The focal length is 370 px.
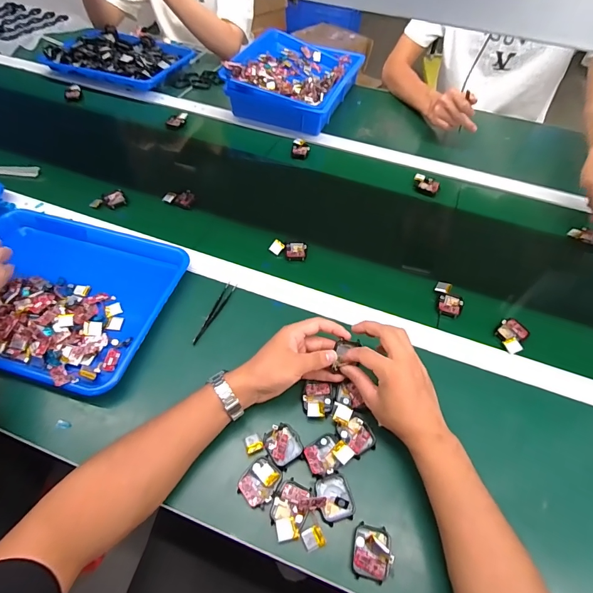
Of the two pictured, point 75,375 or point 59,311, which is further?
point 59,311

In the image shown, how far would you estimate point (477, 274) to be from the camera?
116.3 cm

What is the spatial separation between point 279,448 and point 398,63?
0.953 meters

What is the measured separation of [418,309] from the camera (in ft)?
1.863

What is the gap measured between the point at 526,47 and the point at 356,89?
396 mm

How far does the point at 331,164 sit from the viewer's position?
31.34 inches

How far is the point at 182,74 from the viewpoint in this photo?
3.063 feet

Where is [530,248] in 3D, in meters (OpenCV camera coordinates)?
(0.675, -0.138, 1.054)

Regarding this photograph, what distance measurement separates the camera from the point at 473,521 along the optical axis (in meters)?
0.339

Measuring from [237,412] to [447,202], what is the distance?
1.886 ft

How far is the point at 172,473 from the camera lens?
1.240ft

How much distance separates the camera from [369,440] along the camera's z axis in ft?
1.428

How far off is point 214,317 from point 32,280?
0.267 metres

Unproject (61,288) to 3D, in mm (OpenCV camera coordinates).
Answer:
(-340, -12, 528)

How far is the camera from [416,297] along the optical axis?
1.890 feet

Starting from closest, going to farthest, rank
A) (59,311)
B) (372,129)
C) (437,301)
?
1. (59,311)
2. (437,301)
3. (372,129)

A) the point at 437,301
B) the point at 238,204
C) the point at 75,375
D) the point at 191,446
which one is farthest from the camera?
the point at 238,204

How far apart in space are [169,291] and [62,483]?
0.848 ft

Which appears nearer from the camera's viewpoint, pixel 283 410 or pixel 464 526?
pixel 464 526

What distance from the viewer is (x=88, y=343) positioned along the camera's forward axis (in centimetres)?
48.1

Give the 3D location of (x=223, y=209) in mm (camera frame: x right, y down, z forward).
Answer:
(-280, -335, 1400)

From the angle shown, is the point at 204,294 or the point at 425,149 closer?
the point at 204,294

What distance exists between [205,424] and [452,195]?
624 millimetres
